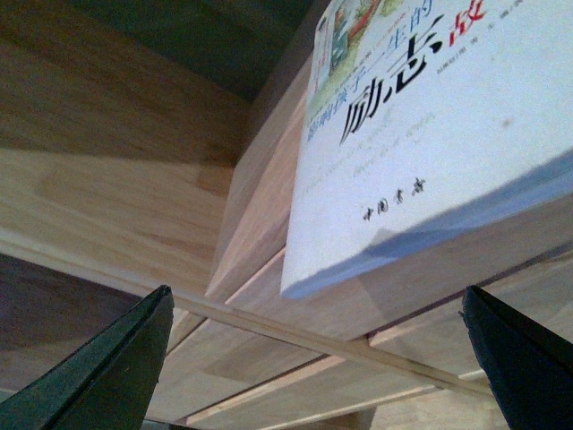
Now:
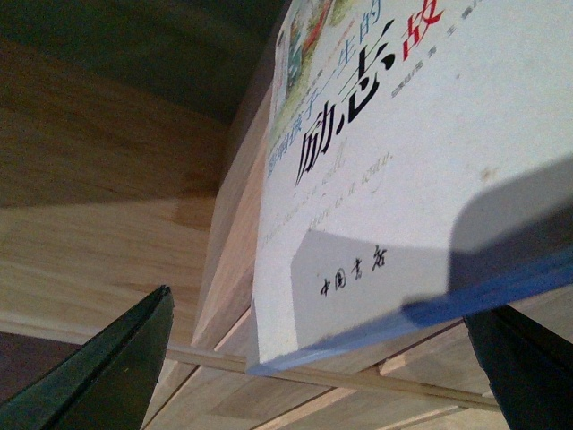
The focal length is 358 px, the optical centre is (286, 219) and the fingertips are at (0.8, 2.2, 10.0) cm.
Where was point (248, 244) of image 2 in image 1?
[276, 202]
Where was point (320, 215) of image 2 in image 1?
[365, 163]
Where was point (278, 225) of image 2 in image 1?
[320, 176]
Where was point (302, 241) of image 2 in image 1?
[346, 184]
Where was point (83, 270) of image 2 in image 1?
[113, 217]
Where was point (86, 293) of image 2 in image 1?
[115, 237]
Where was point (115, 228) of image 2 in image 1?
[142, 184]
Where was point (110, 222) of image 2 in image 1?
[138, 177]
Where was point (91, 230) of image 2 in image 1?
[121, 182]
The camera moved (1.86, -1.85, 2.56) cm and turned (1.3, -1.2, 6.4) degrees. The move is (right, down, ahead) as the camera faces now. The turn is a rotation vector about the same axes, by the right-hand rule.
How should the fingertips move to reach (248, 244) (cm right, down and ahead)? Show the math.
Match in image 1: (276, 202)
Lens distortion: small
Corrected for the turn = (276, 202) rotated by (-1.3, 1.2, -6.4) degrees = (282, 211)
Shift in x = 282 − 248 = 34 px
Pixels from centre = 282 − 286 = -4 px
Depth = (focal length × move right − pixels from centre × move ahead) ÷ shift = (358 × 1.86 − (-4) × 2.56) ÷ 34 = (665.88 − (-10.24)) ÷ 34 = 676.12 ÷ 34 = 19.9 cm
Right of the camera = (x − centre x) × depth ÷ focal length = (248 − 286) × 19.9 ÷ 358 = -2.1 cm
Down from the camera = (y − centre y) × depth ÷ focal length = (244 − 219) × 19.9 ÷ 358 = 1.4 cm
Offset = (right, down, depth) − fingertips = (-2.1, 1.4, 19.9) − (0.8, 2.2, 10.0) = (-2.9, -0.8, 9.9) cm
Between the fingers? no
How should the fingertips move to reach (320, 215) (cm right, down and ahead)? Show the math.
Match in image 1: (365, 163)
Lens distortion: small
Corrected for the turn = (365, 163) rotated by (-1.3, 1.2, -6.4) degrees = (366, 162)
Shift in y = 162 − 215 = -53 px
Pixels from centre = 162 − 219 = -57 px
Depth = (focal length × move down − pixels from centre × move ahead) ÷ shift = (358 × (-1.85) − (-57) × 2.56) ÷ (-53) = (-662.3 − (-145.92)) ÷ (-53) = -516.38 ÷ (-53) = 9.7 cm
Right of the camera = (x − centre x) × depth ÷ focal length = (320 − 286) × 9.7 ÷ 358 = 0.9 cm
Down from the camera = (y − centre y) × depth ÷ focal length = (215 − 219) × 9.7 ÷ 358 = -0.1 cm
Offset = (right, down, depth) − fingertips = (0.9, -0.1, 9.7) − (0.8, 2.2, 10.0) = (0.1, -2.3, -0.3) cm
Between the fingers? no
